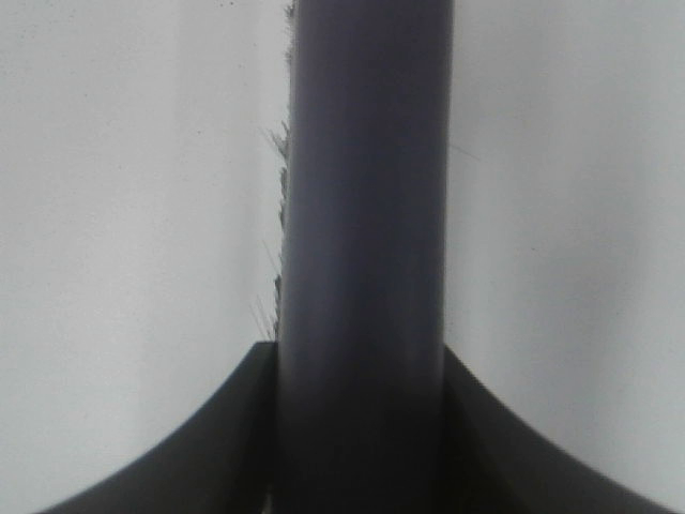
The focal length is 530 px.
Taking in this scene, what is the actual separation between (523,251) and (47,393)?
0.21 m

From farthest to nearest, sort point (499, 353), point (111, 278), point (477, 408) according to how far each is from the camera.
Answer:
point (499, 353), point (111, 278), point (477, 408)

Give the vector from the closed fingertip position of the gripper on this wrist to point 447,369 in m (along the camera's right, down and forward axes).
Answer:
(0.019, -0.007, -0.020)

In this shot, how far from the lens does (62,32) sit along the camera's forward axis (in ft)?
0.70

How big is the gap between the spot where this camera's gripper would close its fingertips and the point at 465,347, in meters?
0.13

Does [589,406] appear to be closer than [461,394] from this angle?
No

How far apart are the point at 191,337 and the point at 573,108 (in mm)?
193

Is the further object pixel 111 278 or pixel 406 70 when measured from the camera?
pixel 111 278

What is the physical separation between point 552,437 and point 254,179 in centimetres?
17.8

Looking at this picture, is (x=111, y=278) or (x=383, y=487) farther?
(x=111, y=278)

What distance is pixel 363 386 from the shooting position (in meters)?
0.09

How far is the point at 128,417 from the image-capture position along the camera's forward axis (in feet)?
0.74

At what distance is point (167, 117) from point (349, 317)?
160mm

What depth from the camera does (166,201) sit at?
0.724ft

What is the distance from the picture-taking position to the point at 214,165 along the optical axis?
222mm

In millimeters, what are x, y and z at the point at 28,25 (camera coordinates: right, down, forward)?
(-123, -83, 211)

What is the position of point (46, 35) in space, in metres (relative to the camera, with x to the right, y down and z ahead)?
(-0.116, -0.079, 0.212)

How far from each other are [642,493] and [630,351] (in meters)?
0.07

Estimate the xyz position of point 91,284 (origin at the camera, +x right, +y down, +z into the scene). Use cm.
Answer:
(-10.2, 1.9, 22.0)

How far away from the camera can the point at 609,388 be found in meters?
0.25

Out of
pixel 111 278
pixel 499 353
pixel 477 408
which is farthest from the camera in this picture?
pixel 499 353

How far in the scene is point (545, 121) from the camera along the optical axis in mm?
236

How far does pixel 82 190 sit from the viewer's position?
0.22 meters

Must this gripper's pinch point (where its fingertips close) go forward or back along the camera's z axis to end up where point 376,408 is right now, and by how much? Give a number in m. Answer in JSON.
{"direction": "back", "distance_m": 0.031}

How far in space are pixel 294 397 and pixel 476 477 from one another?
36mm

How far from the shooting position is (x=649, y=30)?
23.9 cm

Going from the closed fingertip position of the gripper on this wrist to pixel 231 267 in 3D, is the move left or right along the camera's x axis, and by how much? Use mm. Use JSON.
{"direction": "left", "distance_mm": 47}
